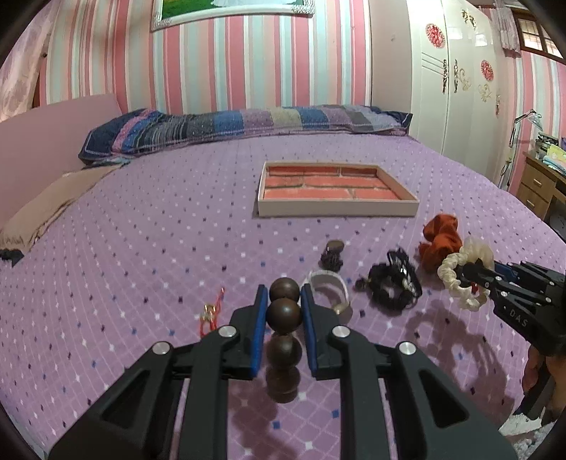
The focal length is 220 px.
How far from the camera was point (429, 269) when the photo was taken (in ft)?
0.892

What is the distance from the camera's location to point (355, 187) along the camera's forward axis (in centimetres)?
52.9

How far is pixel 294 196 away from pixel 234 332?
42.9 centimetres

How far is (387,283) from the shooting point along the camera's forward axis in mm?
258

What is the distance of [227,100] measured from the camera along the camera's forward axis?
1.550 m

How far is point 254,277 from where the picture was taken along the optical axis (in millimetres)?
278

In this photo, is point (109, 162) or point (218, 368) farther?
point (109, 162)

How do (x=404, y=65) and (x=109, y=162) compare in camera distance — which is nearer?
(x=109, y=162)

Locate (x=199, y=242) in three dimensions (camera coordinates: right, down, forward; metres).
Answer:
(-0.137, 0.021, 0.343)

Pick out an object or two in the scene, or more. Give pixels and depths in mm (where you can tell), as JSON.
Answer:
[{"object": "wardrobe", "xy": [457, 70]}, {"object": "small dark clip", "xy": [332, 253], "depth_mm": 291}, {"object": "clear-banded watch", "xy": [332, 284]}, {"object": "striped pillow", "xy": [247, 123], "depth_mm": 1111}, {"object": "orange scrunchie", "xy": [439, 241], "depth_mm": 232}, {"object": "red-and-gold trinket", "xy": [211, 312], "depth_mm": 227}]

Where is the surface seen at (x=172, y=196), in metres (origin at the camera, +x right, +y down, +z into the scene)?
(-0.284, -0.086, 0.514)

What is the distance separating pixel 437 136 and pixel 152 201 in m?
1.873

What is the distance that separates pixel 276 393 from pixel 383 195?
49.6cm

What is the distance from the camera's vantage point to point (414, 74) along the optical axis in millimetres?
1036

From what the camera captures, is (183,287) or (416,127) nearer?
(183,287)

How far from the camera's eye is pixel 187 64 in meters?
1.301

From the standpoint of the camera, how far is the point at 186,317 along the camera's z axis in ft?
0.727

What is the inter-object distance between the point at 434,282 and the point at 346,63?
1.990 m
